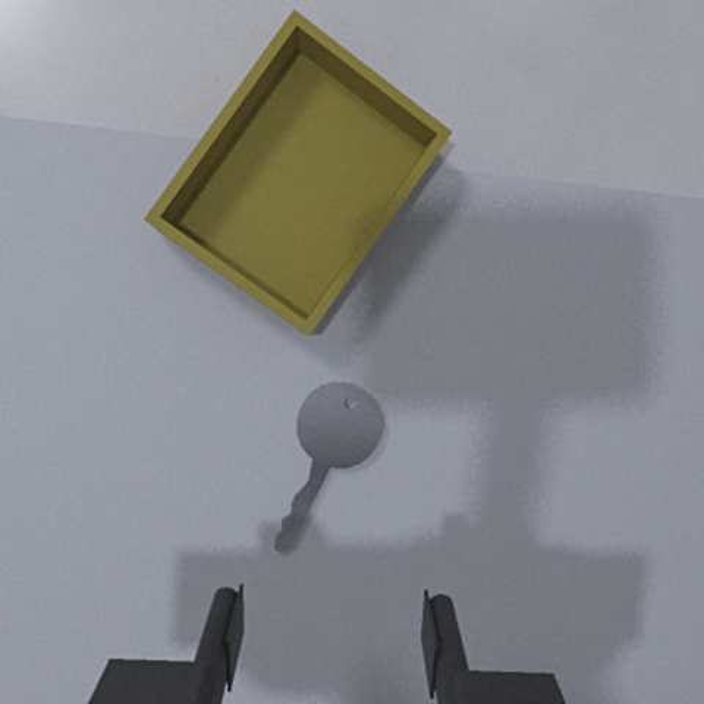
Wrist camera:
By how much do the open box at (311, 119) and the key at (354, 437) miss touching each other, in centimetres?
1.5 cm.
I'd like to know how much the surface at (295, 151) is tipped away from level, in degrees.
0°.
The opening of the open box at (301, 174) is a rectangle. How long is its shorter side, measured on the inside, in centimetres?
4.5 cm.
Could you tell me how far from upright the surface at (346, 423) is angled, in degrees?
90°.
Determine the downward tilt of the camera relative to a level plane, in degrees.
82°.
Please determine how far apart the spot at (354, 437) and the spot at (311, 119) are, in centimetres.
9.0 cm.
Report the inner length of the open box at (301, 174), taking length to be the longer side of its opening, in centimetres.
6.0 cm.
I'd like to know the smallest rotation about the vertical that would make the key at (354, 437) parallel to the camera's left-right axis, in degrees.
72°.
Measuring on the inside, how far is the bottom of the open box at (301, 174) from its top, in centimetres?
1.4 cm.
